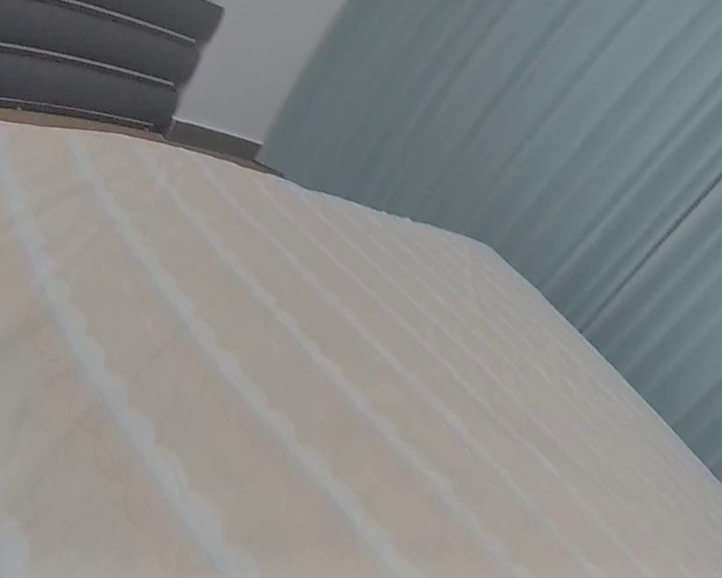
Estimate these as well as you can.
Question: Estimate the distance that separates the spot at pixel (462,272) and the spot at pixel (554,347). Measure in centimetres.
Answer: About 21.6 cm.

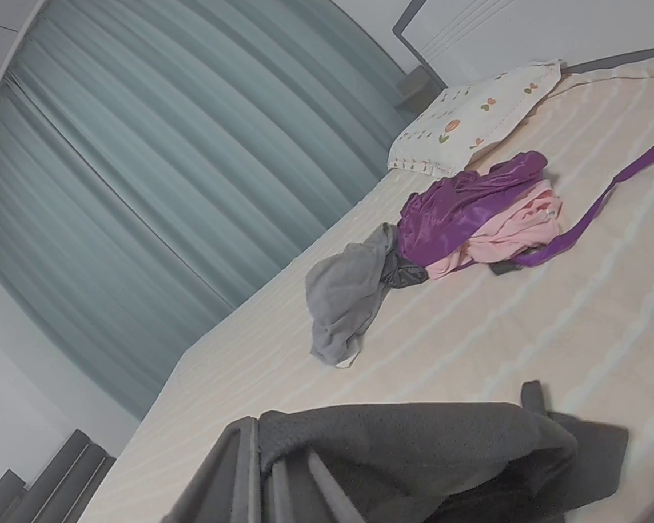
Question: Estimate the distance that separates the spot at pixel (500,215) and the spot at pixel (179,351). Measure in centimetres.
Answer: About 213.8 cm.

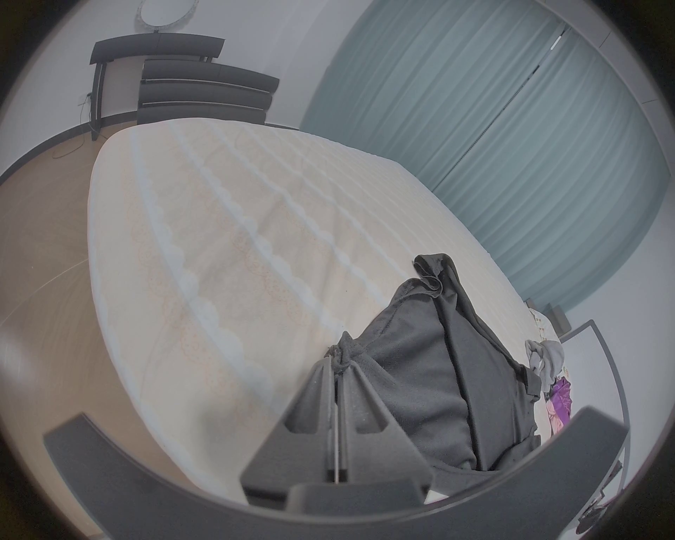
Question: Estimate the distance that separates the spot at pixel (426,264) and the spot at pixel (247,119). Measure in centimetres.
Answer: About 206.1 cm.

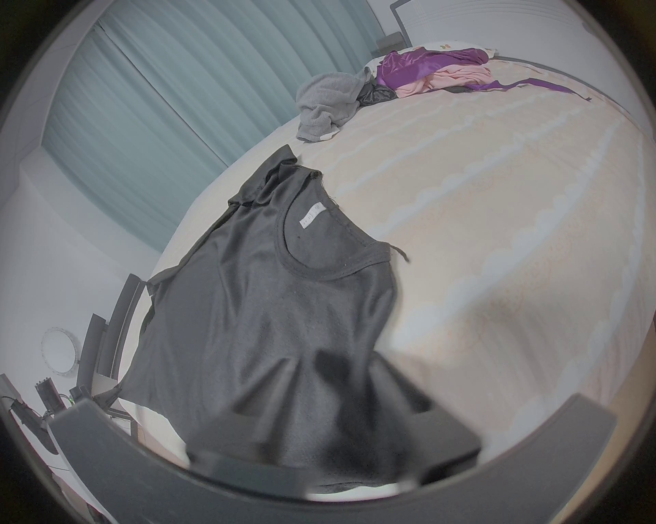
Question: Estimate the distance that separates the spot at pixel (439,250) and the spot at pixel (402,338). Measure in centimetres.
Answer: About 6.0 cm.

